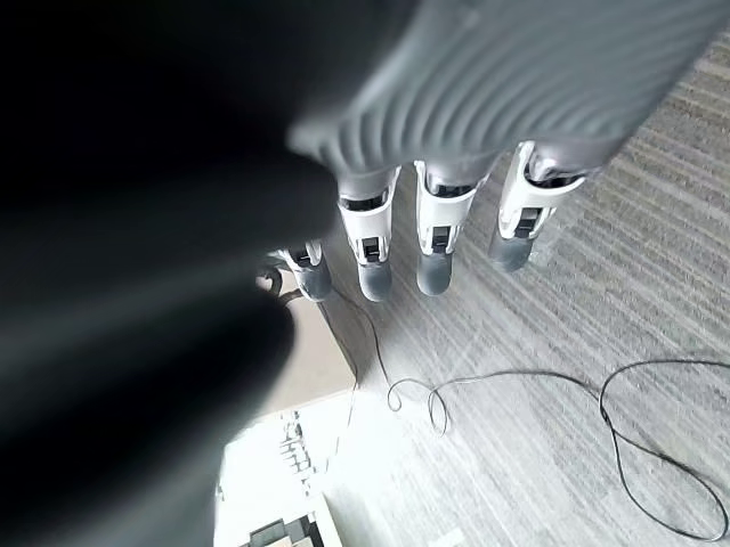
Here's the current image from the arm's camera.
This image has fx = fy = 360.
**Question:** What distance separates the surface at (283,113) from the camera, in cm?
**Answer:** 5.7 cm

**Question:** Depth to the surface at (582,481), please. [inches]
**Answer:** 27.2 in

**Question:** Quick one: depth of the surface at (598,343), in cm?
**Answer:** 68.5 cm

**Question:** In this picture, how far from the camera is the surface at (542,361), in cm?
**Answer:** 76.9 cm

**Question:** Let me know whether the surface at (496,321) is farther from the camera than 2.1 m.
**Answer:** no

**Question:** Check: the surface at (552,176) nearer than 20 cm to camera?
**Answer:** yes

